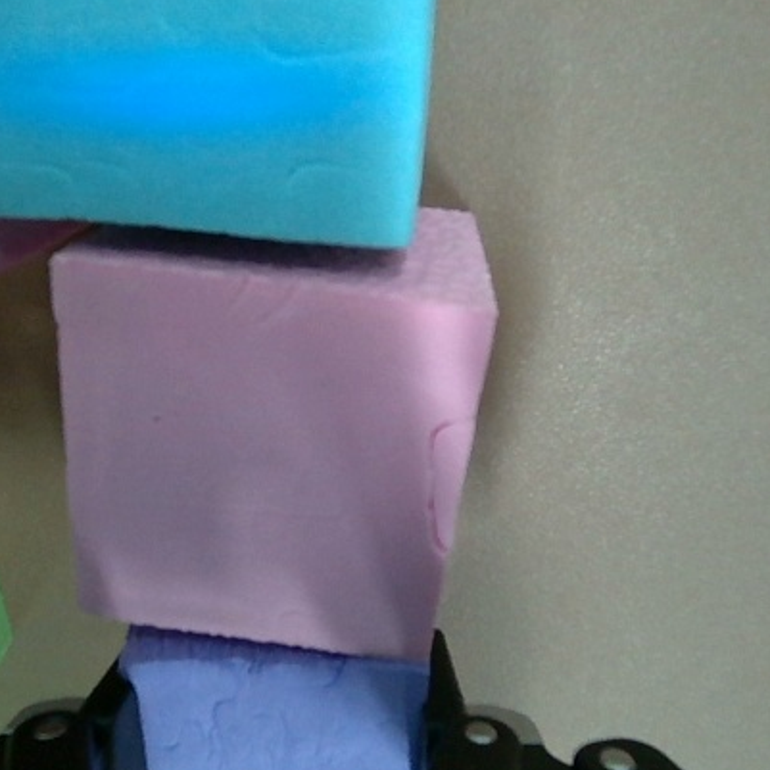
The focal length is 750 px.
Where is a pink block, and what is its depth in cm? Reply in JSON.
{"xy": [267, 400], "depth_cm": 10.3}
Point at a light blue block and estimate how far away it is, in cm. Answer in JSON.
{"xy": [187, 83], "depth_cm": 8.6}
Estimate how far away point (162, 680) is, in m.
0.13
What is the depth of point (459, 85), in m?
0.14
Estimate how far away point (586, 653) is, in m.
0.19
